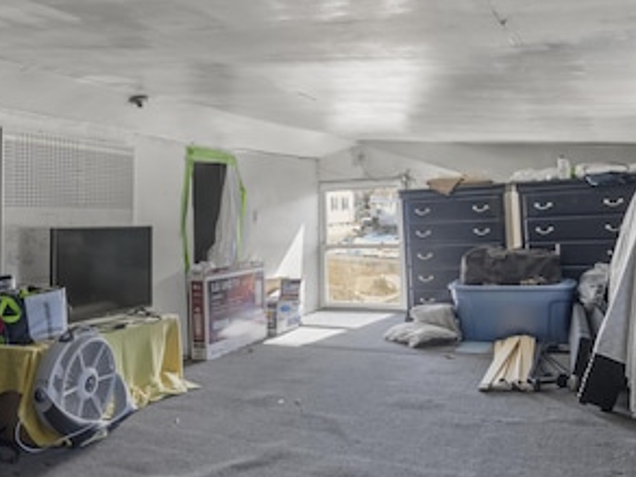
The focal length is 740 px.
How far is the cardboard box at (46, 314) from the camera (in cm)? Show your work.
Endpoints: (46, 287), (46, 340)
True size ≈ 30.5 cm
Apparent size = 340 - 287 = 53 px
Depth = focal length * true size / apparent size = 740 * 30.5 / 53 = 425.8 cm
